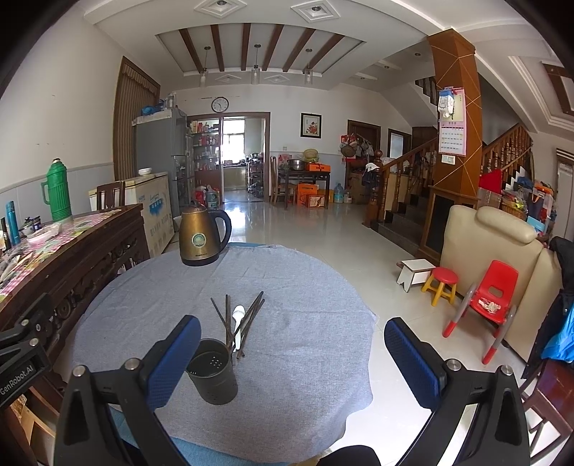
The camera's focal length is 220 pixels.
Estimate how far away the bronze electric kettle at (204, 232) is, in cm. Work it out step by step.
Physical span ~ 20.6 cm
Endpoints: (201, 265), (207, 209)
Apparent span = sqrt((207 - 201)**2 + (265 - 209)**2) = 56 px
Distance = focal length * physical span / apparent span = 220 * 20.6 / 56 = 80.9 cm
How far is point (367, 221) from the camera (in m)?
3.389
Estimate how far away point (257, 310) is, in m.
0.556
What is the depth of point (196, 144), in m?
4.036
